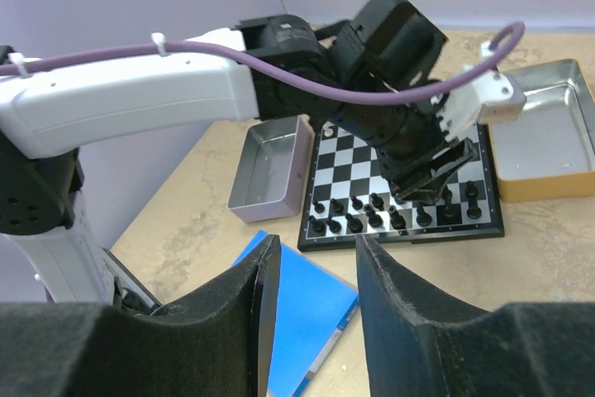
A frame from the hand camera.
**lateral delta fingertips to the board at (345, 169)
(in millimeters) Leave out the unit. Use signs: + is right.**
39

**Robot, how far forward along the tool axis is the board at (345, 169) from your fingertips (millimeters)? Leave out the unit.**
322

